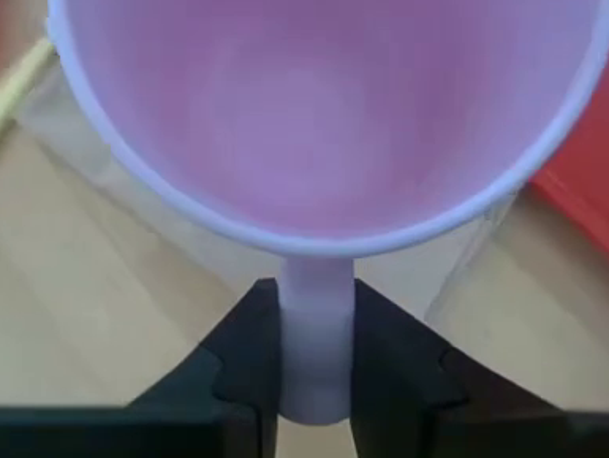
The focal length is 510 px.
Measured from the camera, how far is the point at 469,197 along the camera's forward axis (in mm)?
79

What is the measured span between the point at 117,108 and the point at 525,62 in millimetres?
71

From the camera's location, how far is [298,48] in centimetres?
12.8

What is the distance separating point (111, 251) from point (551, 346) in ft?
0.698

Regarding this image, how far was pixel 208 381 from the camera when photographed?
0.208 feet

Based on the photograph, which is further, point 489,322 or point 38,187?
point 38,187

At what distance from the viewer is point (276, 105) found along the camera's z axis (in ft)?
0.425

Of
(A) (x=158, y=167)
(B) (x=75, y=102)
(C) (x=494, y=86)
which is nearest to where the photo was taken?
(A) (x=158, y=167)

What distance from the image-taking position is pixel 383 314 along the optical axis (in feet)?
0.288

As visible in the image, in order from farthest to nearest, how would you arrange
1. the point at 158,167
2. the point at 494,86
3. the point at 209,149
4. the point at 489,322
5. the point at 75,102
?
the point at 75,102, the point at 489,322, the point at 209,149, the point at 494,86, the point at 158,167

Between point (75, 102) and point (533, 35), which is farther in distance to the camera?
point (75, 102)

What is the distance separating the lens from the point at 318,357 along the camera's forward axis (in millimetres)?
96

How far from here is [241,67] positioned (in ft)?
0.416

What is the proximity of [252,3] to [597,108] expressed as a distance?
20.6 centimetres

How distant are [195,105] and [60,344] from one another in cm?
18.3

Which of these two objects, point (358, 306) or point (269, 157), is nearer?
point (358, 306)

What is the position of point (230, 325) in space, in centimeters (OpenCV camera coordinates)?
(-1.2, 1.5, 8.1)

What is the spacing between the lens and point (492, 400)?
6.3 cm

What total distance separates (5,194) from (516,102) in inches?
10.50

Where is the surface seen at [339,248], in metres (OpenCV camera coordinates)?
(0.005, 0.003, 0.076)

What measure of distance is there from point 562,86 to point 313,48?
0.211ft

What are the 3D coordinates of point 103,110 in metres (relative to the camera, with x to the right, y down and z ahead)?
(-0.030, -0.018, 0.074)

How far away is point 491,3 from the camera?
103 millimetres
